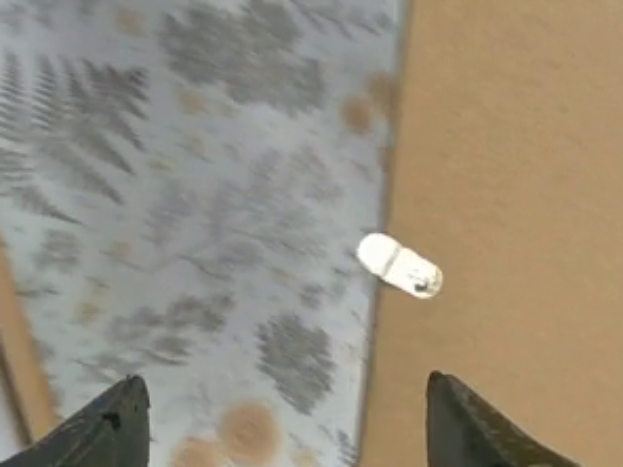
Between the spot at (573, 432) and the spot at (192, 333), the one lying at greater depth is the spot at (192, 333).
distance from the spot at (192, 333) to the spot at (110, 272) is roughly 2.3 inches
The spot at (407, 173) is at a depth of 6.4 inches.
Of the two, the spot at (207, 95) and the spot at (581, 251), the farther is the spot at (207, 95).
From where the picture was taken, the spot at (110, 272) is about 17.4 inches away.
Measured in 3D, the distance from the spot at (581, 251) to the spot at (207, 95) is 14.4 inches.
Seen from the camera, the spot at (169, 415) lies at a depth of 17.3 inches.
